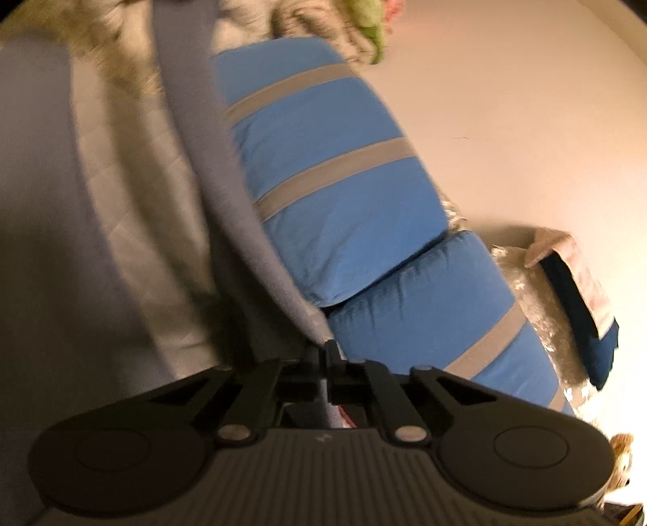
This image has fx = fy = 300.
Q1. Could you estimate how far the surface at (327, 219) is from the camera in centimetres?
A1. roughly 47.9 cm

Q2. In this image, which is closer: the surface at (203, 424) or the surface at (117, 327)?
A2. the surface at (203, 424)

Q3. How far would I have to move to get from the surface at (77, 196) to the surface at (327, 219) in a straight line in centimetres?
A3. roughly 37.4 cm

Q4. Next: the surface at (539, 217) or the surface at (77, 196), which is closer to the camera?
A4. the surface at (77, 196)

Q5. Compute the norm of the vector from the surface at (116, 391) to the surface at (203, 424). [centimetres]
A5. roughly 9.6 cm

